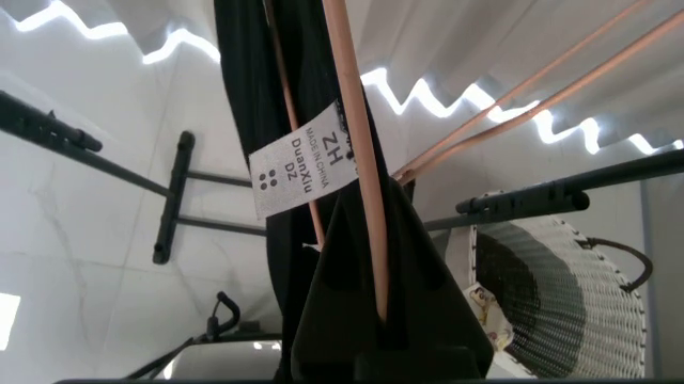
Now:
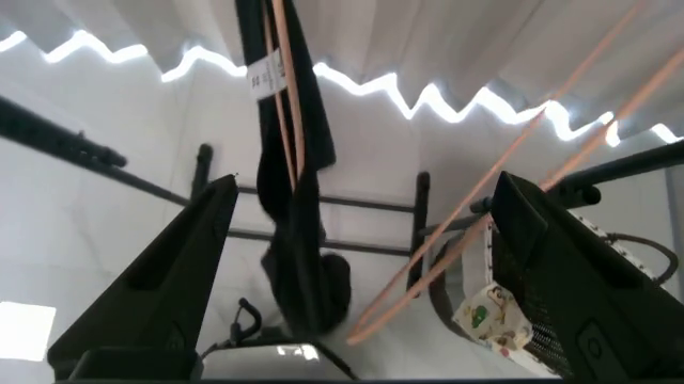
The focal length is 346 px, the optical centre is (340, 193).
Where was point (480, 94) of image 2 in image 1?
[469, 90]
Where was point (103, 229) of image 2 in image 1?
[74, 216]
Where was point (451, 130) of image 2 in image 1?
[439, 125]
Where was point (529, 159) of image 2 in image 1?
[513, 160]
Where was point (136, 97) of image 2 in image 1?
[114, 78]
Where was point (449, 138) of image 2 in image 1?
[436, 132]
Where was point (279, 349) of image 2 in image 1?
[256, 344]
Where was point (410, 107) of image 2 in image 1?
[401, 101]
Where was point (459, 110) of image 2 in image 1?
[447, 105]
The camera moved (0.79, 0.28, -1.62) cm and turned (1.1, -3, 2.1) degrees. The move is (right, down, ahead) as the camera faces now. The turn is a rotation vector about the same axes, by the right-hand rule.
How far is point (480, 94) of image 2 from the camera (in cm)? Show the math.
Same point in image 1: (469, 90)
Lens distortion: small
Corrected for the turn = (469, 90) rotated by (-1.1, 3, -2.1) degrees = (485, 90)
Disparity in x = 485 - 480 = 5 px, too small to triangulate
Estimated depth ~ 111.3 cm
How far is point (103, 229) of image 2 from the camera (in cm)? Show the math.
Same point in image 1: (74, 216)
Lens distortion: small
Corrected for the turn = (74, 216) rotated by (-1.1, 3, -2.1) degrees = (102, 231)
Disparity in y = 231 - 229 = 2 px, too small to triangulate
Estimated depth ~ 103.1 cm
